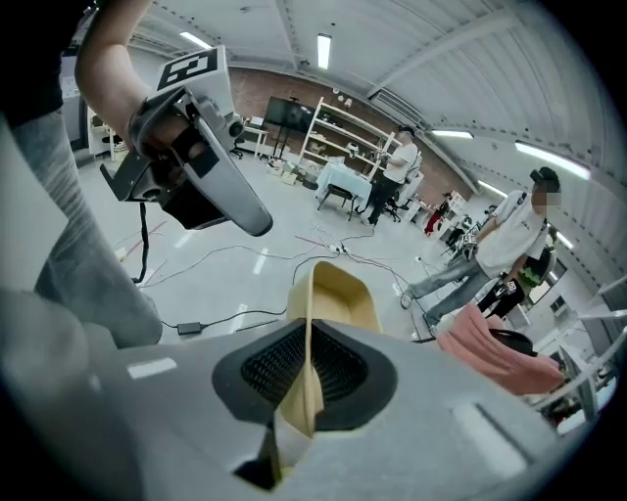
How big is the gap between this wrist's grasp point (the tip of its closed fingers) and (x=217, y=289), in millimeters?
914

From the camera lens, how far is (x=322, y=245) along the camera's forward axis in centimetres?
154.3

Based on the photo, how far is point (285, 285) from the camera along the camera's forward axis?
39.89 inches

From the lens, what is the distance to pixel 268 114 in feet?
9.269

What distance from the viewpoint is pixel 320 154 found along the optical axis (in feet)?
11.316

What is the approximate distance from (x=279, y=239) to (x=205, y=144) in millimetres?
1301

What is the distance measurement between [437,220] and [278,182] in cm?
481.1

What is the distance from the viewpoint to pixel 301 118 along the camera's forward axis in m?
2.916

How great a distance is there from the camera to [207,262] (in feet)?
2.933

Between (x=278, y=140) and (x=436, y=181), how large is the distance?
524.2cm

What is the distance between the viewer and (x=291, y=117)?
2.895 metres

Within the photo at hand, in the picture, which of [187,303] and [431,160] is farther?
[431,160]

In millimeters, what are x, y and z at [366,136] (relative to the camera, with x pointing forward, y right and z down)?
(3260, 1499, -2898)

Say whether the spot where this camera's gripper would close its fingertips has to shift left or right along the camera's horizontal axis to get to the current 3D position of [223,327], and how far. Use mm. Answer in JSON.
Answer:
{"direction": "left", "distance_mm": 446}

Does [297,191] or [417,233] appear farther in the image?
[417,233]

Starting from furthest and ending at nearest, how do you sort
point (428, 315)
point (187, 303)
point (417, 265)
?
point (417, 265) → point (428, 315) → point (187, 303)

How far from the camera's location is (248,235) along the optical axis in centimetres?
125.5

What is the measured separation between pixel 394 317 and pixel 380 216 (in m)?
2.628

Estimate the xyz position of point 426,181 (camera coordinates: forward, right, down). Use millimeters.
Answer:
(3978, 3903, -2148)

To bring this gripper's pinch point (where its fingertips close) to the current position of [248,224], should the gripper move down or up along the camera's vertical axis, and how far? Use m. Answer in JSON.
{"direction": "up", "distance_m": 0.071}

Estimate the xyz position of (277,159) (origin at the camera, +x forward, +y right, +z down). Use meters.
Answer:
(3.283, -0.804, -2.125)

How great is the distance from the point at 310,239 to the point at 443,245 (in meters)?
5.094

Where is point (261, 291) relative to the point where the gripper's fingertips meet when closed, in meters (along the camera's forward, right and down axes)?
(0.801, -0.313, 0.245)

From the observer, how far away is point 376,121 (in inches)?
121.24

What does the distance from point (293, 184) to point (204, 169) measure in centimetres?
284.2

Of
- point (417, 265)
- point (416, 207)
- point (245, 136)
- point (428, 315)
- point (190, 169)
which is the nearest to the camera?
point (190, 169)

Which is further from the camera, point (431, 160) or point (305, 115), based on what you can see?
point (431, 160)
